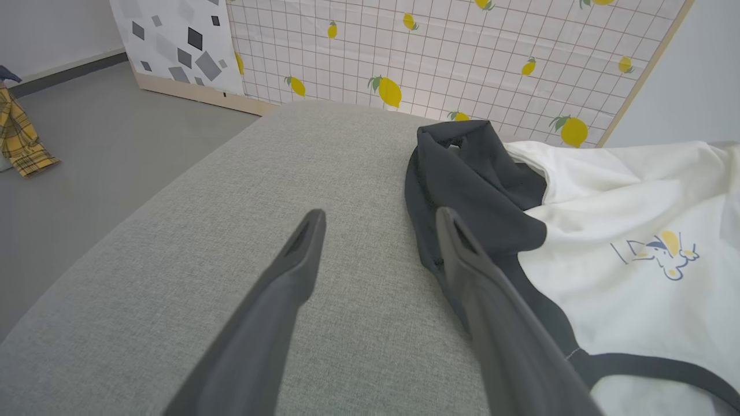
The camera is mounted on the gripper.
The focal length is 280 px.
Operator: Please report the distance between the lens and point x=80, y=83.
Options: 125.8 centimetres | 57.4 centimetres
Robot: 125.8 centimetres
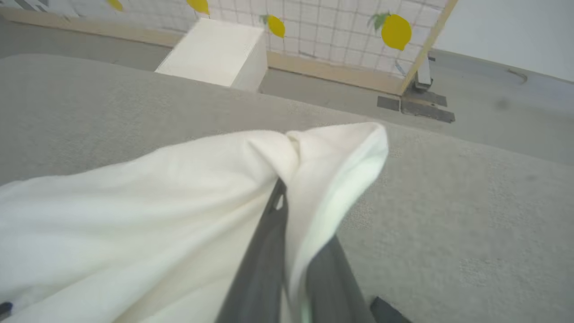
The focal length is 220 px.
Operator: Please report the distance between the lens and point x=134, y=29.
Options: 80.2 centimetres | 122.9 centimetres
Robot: 80.2 centimetres
